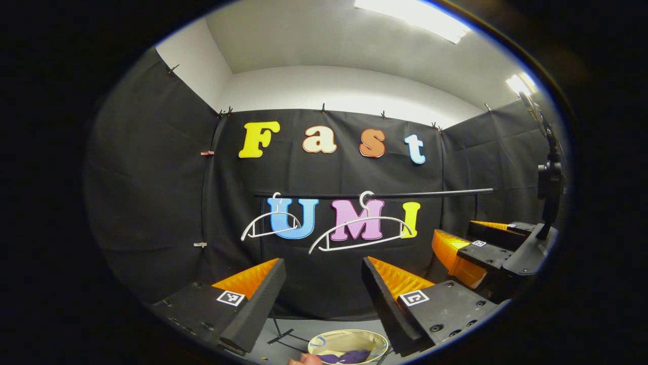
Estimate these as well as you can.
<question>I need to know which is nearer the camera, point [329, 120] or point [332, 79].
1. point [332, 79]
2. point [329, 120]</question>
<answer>2</answer>
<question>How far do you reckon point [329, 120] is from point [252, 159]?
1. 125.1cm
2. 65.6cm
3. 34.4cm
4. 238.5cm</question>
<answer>2</answer>
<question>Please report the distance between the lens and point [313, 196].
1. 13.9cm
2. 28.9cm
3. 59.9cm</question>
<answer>3</answer>
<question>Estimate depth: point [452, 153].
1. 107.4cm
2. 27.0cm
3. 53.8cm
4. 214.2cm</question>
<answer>1</answer>
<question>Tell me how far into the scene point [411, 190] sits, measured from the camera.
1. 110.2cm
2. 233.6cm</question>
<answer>1</answer>
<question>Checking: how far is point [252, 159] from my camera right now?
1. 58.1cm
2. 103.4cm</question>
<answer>2</answer>
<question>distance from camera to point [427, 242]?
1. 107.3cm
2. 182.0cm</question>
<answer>1</answer>
